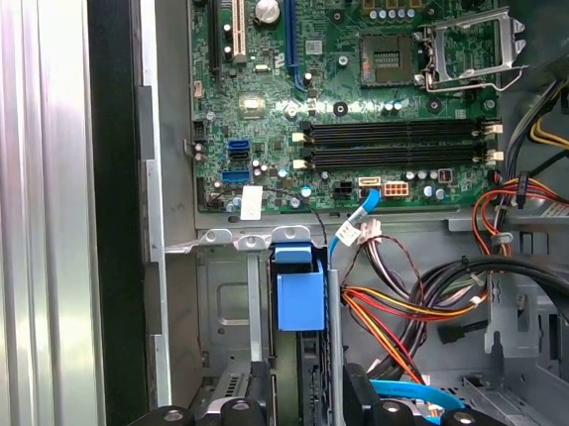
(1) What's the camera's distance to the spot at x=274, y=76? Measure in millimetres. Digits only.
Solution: 320
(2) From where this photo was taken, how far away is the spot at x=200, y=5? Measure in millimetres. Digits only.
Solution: 322
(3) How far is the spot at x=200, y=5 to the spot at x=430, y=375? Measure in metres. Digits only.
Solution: 0.362
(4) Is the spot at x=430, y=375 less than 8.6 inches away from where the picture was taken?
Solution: no
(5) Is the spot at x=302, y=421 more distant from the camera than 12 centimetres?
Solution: yes
